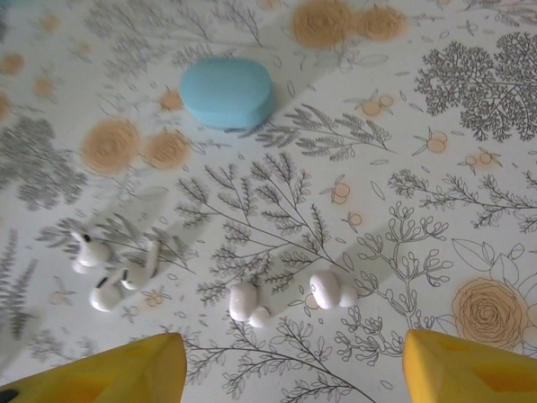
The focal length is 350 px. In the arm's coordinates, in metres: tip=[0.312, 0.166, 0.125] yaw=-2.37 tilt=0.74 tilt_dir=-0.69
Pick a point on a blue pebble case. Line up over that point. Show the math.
Blue pebble case: at (227, 93)
Where the gripper would land: (312, 335)
Error right in the image ≈ -0.045 m
Error up in the image ≈ 0.143 m
Image right, in the arm's axes = (cos(yaw), sin(yaw)) = (cos(-2.37), sin(-2.37)) = (-0.717, -0.697)
Image up, in the arm's axes = (-sin(yaw), cos(yaw)) = (0.697, -0.717)
Move = error right · image right + error up · image up = -0.045 · (-0.717, -0.697) + 0.143 · (0.697, -0.717) = (0.132, -0.071) m
New position = tip + move = (0.312, 0.166) + (0.132, -0.071) = (0.444, 0.095) m
Distance to move = √(0.132² + (-0.071)²) = 0.150 m
Lined up already (within 0.02 m)? 0.150 ≥ 0.02, so no
